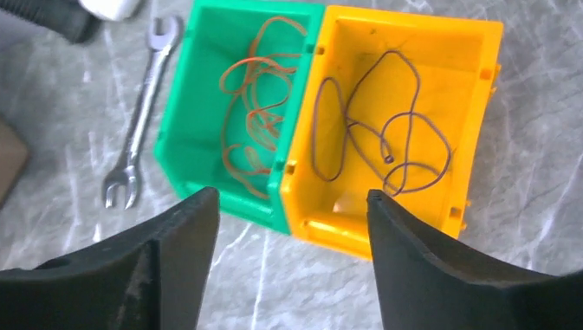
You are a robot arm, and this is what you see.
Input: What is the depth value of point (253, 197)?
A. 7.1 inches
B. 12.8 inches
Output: B. 12.8 inches
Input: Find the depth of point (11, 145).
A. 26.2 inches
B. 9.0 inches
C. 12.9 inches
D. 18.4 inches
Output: D. 18.4 inches
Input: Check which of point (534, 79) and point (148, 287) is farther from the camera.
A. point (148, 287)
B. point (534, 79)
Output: B. point (534, 79)
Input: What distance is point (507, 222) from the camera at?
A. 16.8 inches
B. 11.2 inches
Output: B. 11.2 inches
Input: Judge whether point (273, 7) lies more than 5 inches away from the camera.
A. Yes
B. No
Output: A. Yes
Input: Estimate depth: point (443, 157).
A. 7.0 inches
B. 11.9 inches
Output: B. 11.9 inches
